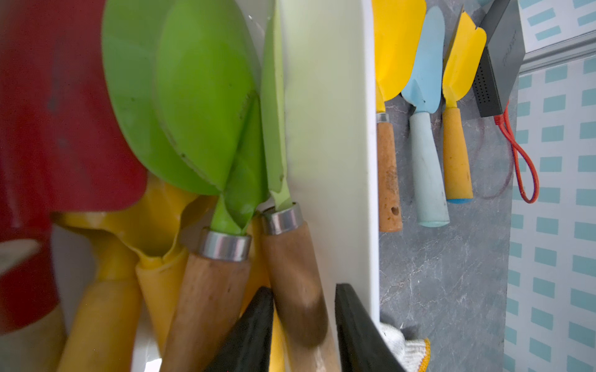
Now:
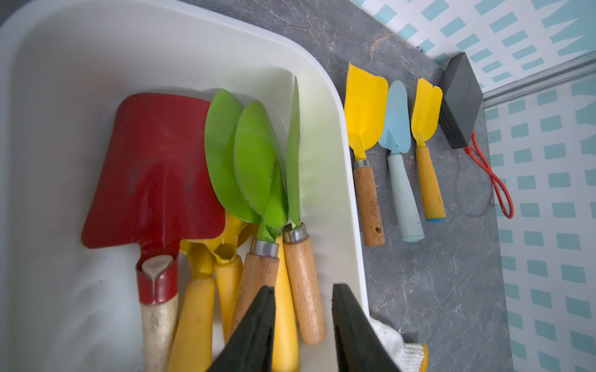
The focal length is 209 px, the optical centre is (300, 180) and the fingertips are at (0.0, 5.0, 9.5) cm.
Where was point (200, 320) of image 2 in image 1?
[98, 361]
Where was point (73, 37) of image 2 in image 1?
out of view
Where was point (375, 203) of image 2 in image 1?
[393, 174]
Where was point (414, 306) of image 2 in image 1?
[419, 299]
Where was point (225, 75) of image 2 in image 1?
out of view
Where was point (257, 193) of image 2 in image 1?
[207, 146]
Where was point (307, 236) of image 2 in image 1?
[303, 223]
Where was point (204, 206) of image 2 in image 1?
[101, 155]
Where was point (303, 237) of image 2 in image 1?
[296, 224]
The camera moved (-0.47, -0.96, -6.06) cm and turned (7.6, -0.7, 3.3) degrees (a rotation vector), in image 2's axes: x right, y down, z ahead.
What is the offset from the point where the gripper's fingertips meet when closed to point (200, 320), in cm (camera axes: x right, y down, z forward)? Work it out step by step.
In image 1: (98, 361)
Lens distortion: small
Corrected for the turn = (98, 361) rotated by (-7.6, 0.7, -3.3) degrees = (87, 427)
Shift in x = 87 - 200 = -113 px
Pixels from centre = 87 - 300 = -213 px
Depth = (focal length × move right - pixels from centre × move ahead) / shift = (209 × (-0.47) - (-213) × (-6.06)) / (-113) = (-98.23 - 1290.78) / (-113) = -1389.01 / (-113) = 12.3 cm
Right of the camera ≈ -5.9 cm
Down from the camera ≈ 7.8 cm
From the fingertips = (right, down, depth) - fingertips = (-5.9, 7.8, 12.3) - (0.0, 5.0, 9.5) = (-5.9, 2.8, 2.8) cm
Between the fingers? no
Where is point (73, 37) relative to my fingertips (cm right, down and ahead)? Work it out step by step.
In image 1: out of view, so can't triangulate
Depth by eye ≈ 8.8 cm
Right of the camera ≈ -9.6 cm
Down from the camera ≈ -5.6 cm
From the fingertips = (right, down, depth) - fingertips = (-9.6, -5.6, 8.8) - (0.0, 5.0, 9.5) = (-9.6, -10.6, -0.7) cm
Between the fingers? no
